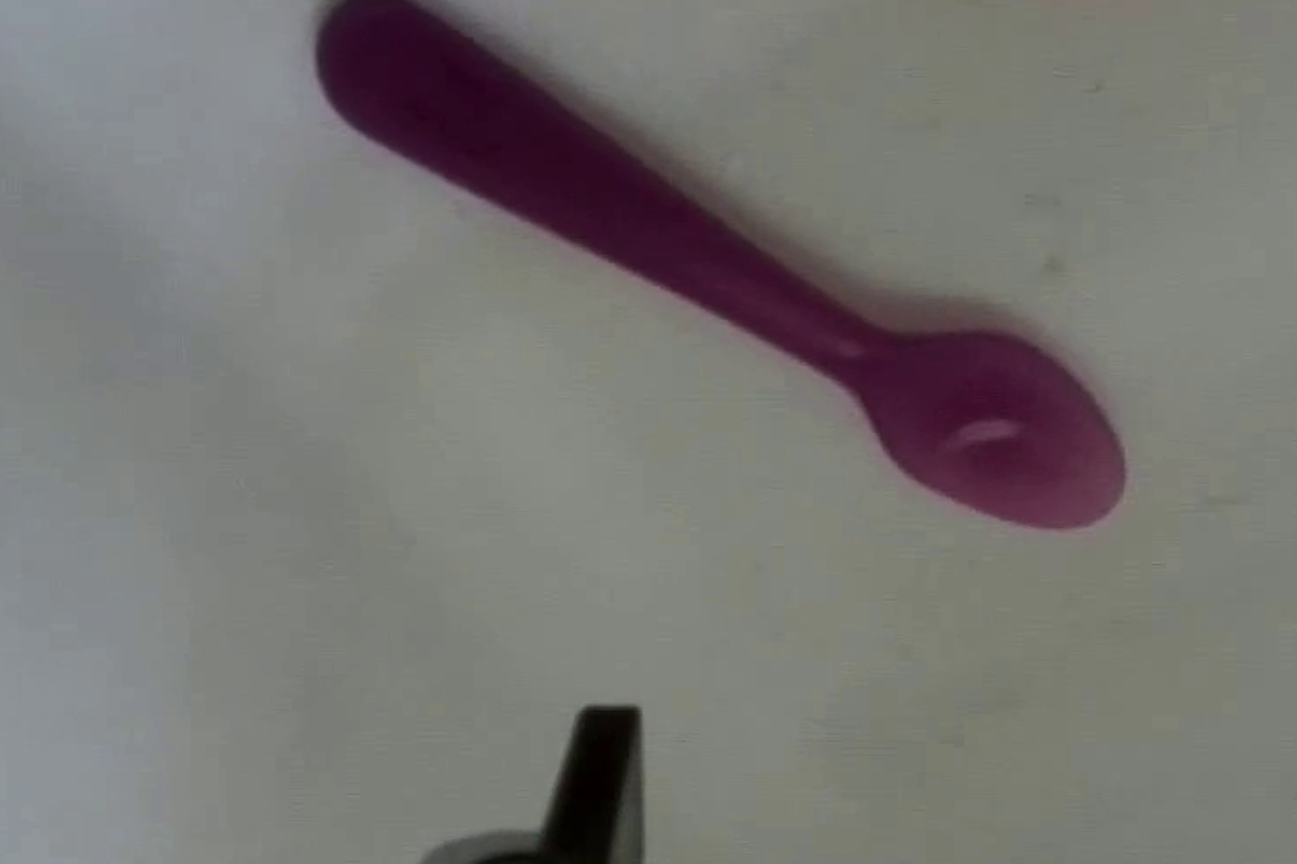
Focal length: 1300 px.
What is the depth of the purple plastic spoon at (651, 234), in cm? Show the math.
True size ≈ 16.4 cm
Edge pixels: (317, 50), (1120, 494)
Apparent size = sqrt((1120 - 317)^2 + (494 - 50)^2) = 918 px
Distance from the camera = focal length * true size / apparent size = 1300 * 16.4 / 918 = 23.2 cm
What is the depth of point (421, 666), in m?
0.284
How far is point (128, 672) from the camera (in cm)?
28.6
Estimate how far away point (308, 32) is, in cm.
20.7
